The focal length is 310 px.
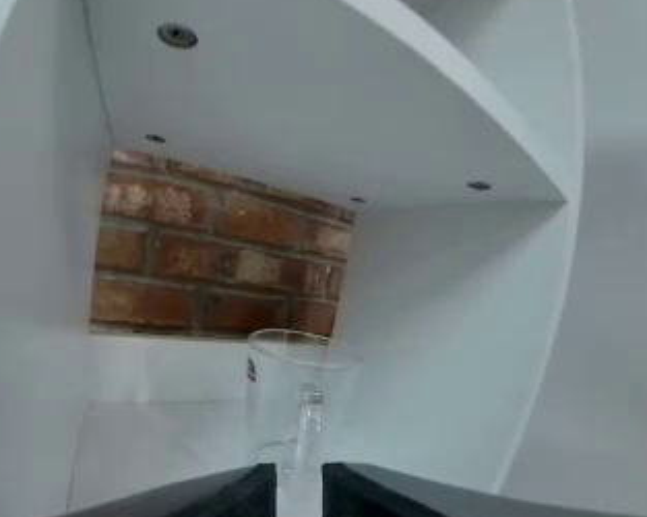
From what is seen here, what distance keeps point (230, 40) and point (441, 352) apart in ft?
0.790

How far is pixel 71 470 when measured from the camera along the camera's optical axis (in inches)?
5.15

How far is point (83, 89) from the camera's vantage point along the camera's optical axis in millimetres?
105

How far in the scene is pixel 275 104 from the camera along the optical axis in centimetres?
14.8

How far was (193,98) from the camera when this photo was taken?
0.147 metres

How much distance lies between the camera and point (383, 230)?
32.0 centimetres

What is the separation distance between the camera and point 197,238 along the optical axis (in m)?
0.354

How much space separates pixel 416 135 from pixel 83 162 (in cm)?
17.0

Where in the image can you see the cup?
(298, 381)

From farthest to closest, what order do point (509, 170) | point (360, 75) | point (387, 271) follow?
1. point (387, 271)
2. point (509, 170)
3. point (360, 75)

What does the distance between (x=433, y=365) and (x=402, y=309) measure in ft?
0.196

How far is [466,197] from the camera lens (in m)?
0.229

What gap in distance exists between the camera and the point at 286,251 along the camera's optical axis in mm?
419

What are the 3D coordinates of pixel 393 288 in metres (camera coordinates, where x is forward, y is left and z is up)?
(0.294, -0.067, -0.028)

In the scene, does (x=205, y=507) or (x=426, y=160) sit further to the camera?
(x=426, y=160)

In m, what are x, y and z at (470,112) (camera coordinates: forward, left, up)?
(0.123, -0.061, 0.062)

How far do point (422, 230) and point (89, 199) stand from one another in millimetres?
260

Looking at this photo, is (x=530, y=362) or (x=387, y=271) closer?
(x=530, y=362)
